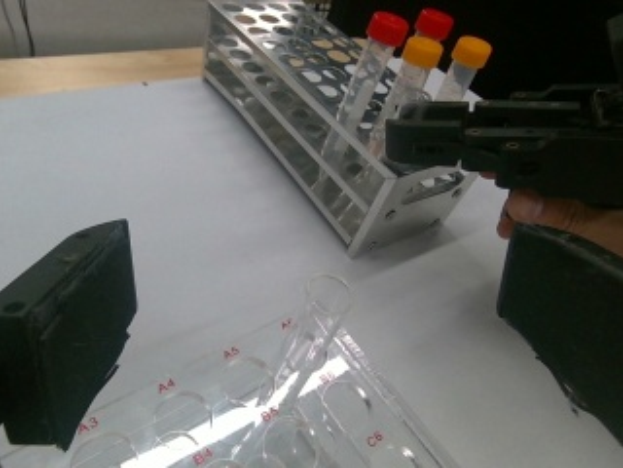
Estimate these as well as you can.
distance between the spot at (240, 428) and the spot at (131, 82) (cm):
38
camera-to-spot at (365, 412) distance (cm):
14
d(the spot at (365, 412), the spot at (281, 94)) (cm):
25
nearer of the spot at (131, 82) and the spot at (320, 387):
spot at (320, 387)
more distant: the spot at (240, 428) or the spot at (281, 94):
spot at (281, 94)
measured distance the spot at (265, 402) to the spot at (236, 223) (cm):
17
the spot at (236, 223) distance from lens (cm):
29
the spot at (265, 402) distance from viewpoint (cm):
14
